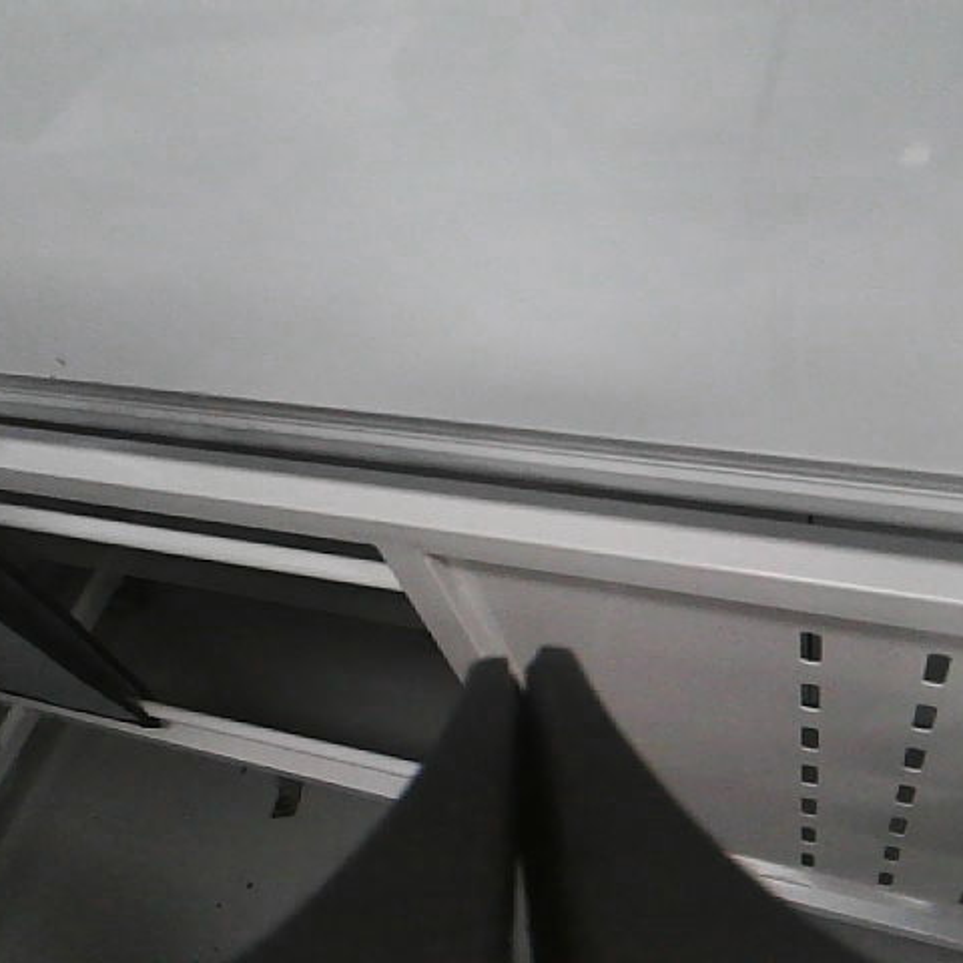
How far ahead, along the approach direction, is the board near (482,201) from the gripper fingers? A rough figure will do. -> 5 in along the approach axis.
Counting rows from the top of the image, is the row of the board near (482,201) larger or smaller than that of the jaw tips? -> The row number is smaller for the board near (482,201).
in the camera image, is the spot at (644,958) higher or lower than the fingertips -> In the camera image, the spot at (644,958) appears lower than the fingertips.
